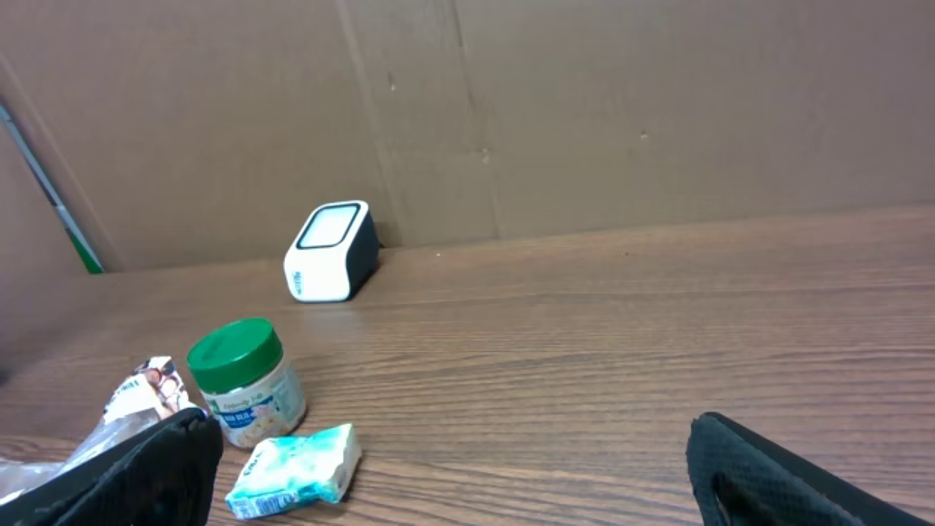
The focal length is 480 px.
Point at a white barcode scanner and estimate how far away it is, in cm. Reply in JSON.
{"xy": [329, 265], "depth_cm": 56.1}
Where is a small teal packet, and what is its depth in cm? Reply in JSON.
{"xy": [300, 468], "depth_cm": 30.6}
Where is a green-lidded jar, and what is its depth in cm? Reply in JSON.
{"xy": [238, 364], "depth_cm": 34.3}
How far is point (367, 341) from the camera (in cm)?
48.5
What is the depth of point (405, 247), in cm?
69.6
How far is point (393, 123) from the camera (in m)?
0.624
